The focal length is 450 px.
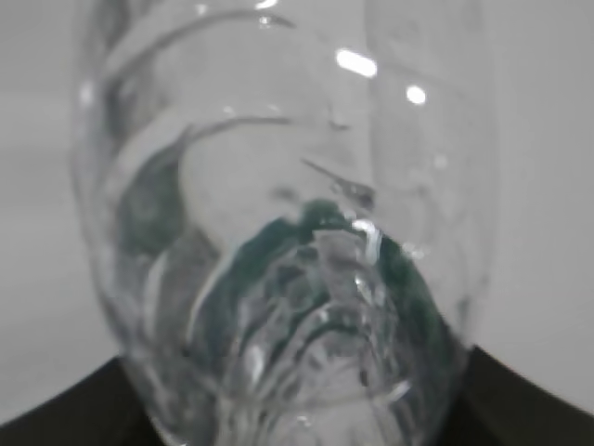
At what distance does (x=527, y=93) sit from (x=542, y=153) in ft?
0.163

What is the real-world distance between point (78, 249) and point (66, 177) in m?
0.044

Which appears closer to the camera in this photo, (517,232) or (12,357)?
(12,357)

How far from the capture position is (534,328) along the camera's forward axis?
1.190 feet

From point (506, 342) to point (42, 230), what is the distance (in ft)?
1.101

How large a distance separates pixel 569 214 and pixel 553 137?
2.45 inches

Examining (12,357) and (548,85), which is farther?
(548,85)

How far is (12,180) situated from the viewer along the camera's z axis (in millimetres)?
253

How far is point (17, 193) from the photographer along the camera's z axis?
0.255 m

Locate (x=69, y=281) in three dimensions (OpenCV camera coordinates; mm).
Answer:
(-137, 45, 273)

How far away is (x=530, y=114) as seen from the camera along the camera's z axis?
1.203 ft

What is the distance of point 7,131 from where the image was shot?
0.821 ft

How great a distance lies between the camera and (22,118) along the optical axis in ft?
0.840

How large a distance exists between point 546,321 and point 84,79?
1.239ft

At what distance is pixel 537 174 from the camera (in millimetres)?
366

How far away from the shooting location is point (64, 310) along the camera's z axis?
0.272 metres

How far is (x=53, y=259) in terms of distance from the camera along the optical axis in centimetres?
26.7

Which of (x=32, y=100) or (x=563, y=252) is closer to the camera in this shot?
(x=32, y=100)

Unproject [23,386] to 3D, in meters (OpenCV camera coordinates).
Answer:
(-0.152, 0.099, 0.252)

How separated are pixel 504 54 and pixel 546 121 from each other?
0.063m

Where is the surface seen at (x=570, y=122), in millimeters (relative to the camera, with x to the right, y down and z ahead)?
(218, -67, 369)
